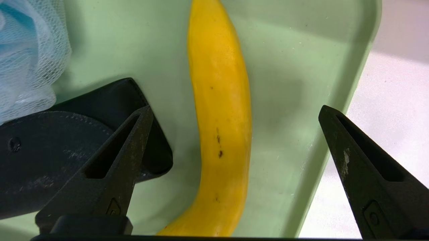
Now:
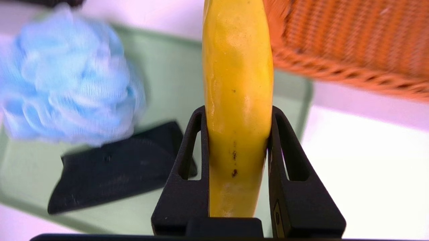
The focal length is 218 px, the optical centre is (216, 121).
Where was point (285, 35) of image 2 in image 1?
out of view
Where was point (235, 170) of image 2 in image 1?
moved
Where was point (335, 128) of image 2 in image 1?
[402, 88]
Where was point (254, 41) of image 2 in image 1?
moved
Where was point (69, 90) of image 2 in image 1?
out of view
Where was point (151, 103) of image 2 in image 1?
[89, 46]
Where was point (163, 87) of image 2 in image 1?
[107, 17]
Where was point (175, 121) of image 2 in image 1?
[131, 78]
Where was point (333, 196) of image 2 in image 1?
hidden
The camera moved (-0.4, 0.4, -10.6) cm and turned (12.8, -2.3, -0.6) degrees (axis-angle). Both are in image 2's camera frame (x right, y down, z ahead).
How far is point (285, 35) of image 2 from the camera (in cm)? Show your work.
Match in image 1: out of view, so can't triangulate
Depth ≈ 24.2 cm
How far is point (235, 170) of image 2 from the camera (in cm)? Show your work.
Match in image 1: it moved, so can't triangulate
Depth ≈ 10.6 cm
